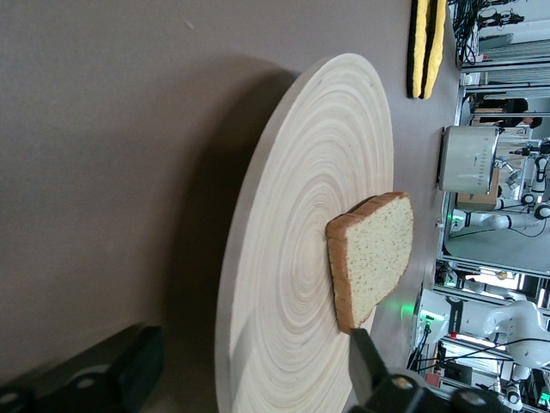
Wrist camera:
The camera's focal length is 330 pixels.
To aim at the plate near (284, 258), where should the TCP go, across and up or down, in meters? Positive means right and down.
(+0.015, -0.024)
how far forward along the tool axis is the plate near (284, 258) relative to the finger tips
I need it in meters.
0.066
